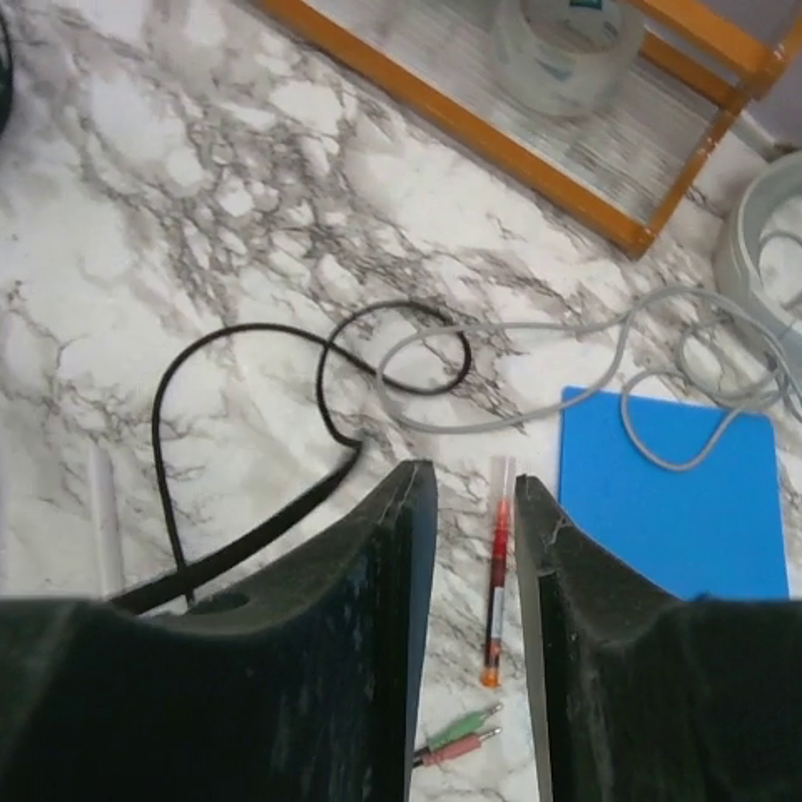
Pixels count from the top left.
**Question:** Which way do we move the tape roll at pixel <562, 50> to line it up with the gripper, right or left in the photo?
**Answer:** Left.

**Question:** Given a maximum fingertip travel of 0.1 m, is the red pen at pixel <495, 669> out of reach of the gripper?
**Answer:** Yes.

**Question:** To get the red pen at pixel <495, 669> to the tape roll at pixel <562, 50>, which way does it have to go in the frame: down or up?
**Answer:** Up.

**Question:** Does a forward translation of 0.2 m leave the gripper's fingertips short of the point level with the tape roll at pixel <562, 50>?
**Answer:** Yes.

